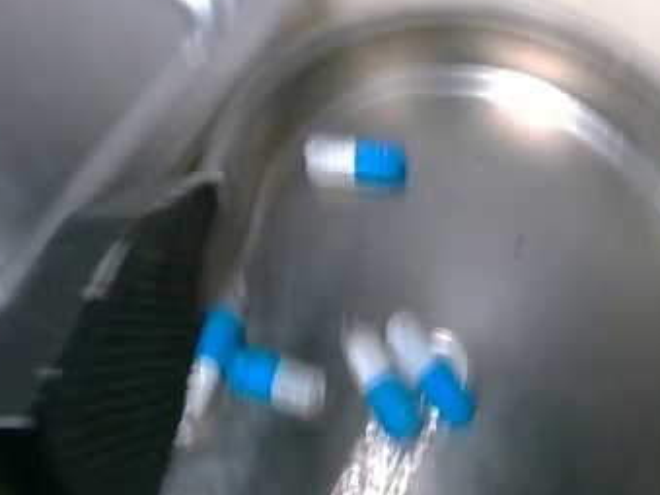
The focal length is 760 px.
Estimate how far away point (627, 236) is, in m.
0.158
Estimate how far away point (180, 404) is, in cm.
8.5
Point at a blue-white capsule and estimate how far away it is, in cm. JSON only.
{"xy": [341, 160], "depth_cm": 16.8}
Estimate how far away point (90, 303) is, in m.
0.064
